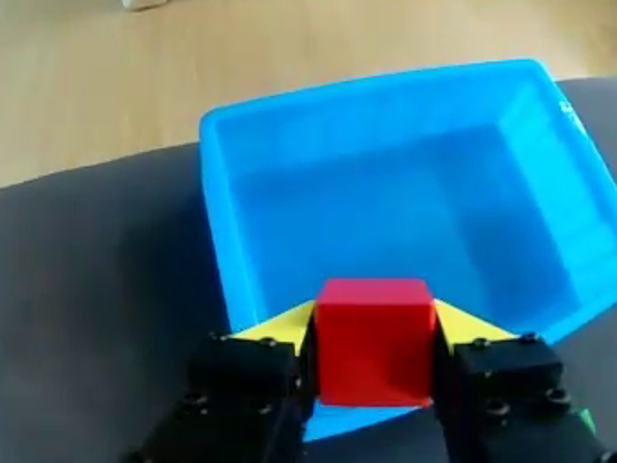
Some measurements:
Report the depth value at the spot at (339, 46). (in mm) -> 1200 millimetres
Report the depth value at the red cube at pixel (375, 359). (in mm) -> 102 millimetres
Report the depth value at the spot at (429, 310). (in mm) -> 97 millimetres
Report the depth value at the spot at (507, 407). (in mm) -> 66 millimetres
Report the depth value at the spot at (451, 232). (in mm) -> 242 millimetres
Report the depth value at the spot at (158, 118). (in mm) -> 1118 millimetres
